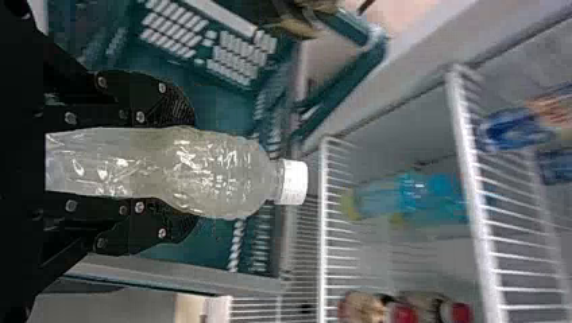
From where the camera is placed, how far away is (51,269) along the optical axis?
0.099 metres

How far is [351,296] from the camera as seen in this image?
485mm

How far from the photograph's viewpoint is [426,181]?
1.496 ft

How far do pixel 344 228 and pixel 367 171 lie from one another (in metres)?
0.146

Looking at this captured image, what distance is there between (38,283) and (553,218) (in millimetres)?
673

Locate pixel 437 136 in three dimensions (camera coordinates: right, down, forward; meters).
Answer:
(0.298, -0.048, 0.591)

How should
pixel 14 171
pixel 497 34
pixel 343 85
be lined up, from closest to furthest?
1. pixel 14 171
2. pixel 343 85
3. pixel 497 34

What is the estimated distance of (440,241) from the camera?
68.5 cm

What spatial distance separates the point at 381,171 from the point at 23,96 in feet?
2.209

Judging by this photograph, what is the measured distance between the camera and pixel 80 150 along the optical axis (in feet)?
0.476

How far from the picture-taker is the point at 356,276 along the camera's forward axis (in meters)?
0.584

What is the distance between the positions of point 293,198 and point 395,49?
1.000 feet

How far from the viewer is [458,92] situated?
1.184 feet

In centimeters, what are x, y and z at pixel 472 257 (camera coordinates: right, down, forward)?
(38.5, 20.7, 61.3)

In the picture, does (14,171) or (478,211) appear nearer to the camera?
(14,171)

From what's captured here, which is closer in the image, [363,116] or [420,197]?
[420,197]

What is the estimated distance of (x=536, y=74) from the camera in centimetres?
40.4

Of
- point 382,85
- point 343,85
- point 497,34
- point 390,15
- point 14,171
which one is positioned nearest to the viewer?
point 14,171

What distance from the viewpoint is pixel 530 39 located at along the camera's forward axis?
0.346 metres

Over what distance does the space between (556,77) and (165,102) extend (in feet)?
1.687

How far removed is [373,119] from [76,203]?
50.1cm

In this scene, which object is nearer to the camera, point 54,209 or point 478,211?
point 54,209

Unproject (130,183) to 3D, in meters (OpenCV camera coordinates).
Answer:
(-0.083, 0.012, 0.151)
